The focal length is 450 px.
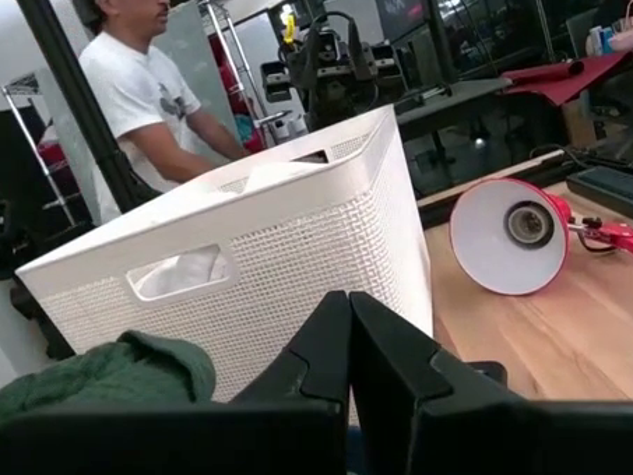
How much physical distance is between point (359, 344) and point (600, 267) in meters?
0.465

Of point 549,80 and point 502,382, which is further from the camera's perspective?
point 549,80

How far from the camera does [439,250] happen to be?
2.110ft

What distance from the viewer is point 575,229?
0.494 metres

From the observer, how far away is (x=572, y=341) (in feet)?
1.230

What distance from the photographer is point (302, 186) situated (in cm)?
28.3

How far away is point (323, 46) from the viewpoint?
59.9cm

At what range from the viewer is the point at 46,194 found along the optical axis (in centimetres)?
286.8

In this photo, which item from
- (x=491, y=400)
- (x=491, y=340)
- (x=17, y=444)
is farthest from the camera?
(x=491, y=340)

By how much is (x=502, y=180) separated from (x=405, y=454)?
46.0 cm

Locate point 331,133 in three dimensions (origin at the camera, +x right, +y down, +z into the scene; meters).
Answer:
(0.021, -0.142, 0.616)

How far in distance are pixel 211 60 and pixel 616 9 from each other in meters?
2.570

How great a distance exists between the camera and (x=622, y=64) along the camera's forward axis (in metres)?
2.339

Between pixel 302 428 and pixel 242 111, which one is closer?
pixel 302 428

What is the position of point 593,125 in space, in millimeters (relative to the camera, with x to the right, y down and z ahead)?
(2140, -872, 3504)

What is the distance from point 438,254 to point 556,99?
6.561 ft

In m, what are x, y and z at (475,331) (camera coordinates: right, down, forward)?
(0.152, 0.090, 0.434)

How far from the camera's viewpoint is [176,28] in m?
2.331

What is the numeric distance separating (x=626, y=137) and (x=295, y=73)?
3625 millimetres

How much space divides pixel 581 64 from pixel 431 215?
87.26 inches

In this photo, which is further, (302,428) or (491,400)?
(491,400)

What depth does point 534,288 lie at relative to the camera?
46.0cm

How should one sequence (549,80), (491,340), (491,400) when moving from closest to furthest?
(491,400), (491,340), (549,80)
